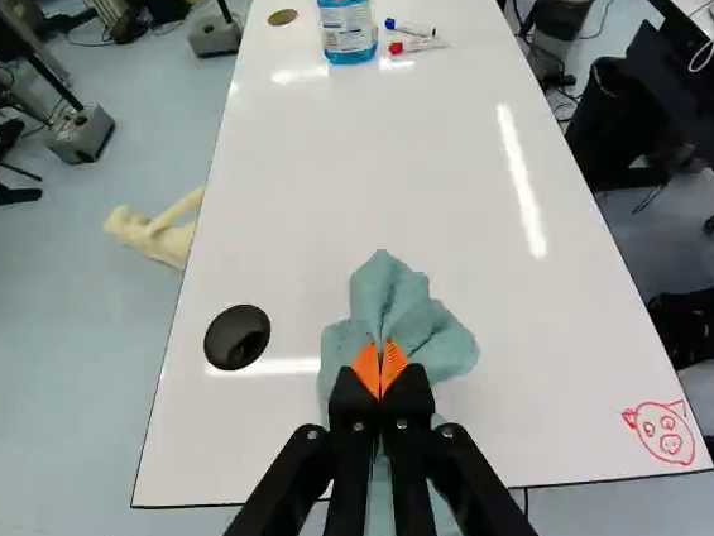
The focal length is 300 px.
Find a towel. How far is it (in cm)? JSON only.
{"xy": [398, 302], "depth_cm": 20.3}
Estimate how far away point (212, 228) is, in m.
0.448
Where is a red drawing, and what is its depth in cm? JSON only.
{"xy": [666, 434], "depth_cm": 29.2}
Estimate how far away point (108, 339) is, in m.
1.281
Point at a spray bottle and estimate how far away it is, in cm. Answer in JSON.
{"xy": [348, 24], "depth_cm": 55.2}
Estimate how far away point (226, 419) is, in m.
0.323
